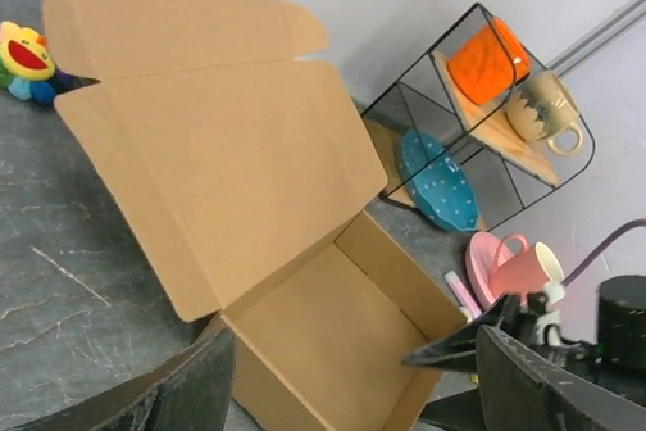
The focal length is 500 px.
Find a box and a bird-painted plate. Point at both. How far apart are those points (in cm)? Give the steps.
Box: pixel (228, 145), depth: about 39.3 cm
Bird-painted plate: pixel (442, 193), depth: about 86.1 cm
Difference in the image plane: about 24.8 cm
Depth difference = 86.1 - 39.3 = 46.8 cm
Total distance = sqrt(difference in the image plane^2 + depth difference^2) = sqrt(24.8^2 + 46.8^2) = 53.0 cm
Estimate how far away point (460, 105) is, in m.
0.68
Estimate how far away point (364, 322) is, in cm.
58.3
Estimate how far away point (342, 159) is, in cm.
51.5
